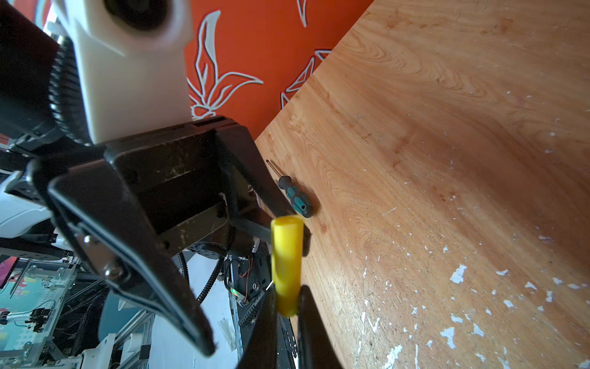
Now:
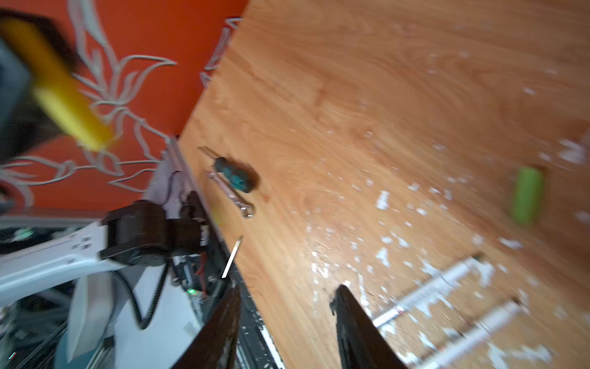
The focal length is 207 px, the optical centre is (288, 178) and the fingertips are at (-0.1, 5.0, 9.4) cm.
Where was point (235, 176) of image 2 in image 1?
[298, 199]
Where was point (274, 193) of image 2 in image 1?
[332, 225]
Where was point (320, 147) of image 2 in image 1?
[392, 195]
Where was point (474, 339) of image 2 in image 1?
out of view
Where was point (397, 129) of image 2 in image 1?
[491, 203]
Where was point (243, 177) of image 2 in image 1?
[306, 201]
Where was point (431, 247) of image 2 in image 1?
[516, 349]
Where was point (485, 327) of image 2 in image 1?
out of view
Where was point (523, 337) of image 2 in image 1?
out of view
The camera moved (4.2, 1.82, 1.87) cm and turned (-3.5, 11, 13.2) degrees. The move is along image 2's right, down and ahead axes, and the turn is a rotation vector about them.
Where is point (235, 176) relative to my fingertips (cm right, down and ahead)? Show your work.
Same point in image 1: (298, 199)
Lens distortion: small
Corrected for the turn = (298, 199) rotated by (3.5, -11, -13.2) degrees = (262, 188)
Shift in x = 262 - 235 = 27 px
Pixels from centre = 262 - 288 = -26 px
Depth = (focal length · move right - pixels from centre · move ahead) / shift = (207 · 4.2 - (-26) · 1.87) / 27 = (869.4 - (-48.62)) / 27 = 918.02 / 27 = 34.0 cm
Right of the camera ≈ -8.6 cm
Down from the camera ≈ -0.2 cm
Offset = (right, down, depth) - fingertips = (-8.6, -0.2, 34.0) - (-0.1, 5.0, 9.4) = (-8.5, -5.2, 24.6) cm
Would closing now pinch that exact spot? no
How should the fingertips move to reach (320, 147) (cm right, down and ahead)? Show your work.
Same point in image 1: (392, 195)
Lens distortion: small
Corrected for the turn = (392, 195) rotated by (3.5, -11, -13.2) degrees = (346, 164)
Shift in x = 346 - 320 = 26 px
Pixels from centre = 346 - 288 = 58 px
Depth = (focal length · move right - pixels from centre · move ahead) / shift = (207 · 4.2 - 58 · 1.87) / 26 = (869.4 - 108.46) / 26 = 760.94 / 26 = 29.3 cm
Right of the camera ≈ 4.6 cm
Down from the camera ≈ -4.1 cm
Offset = (right, down, depth) - fingertips = (4.6, -4.1, 29.3) - (-0.1, 5.0, 9.4) = (4.7, -9.1, 19.9) cm
Would closing now pinch that exact spot? no
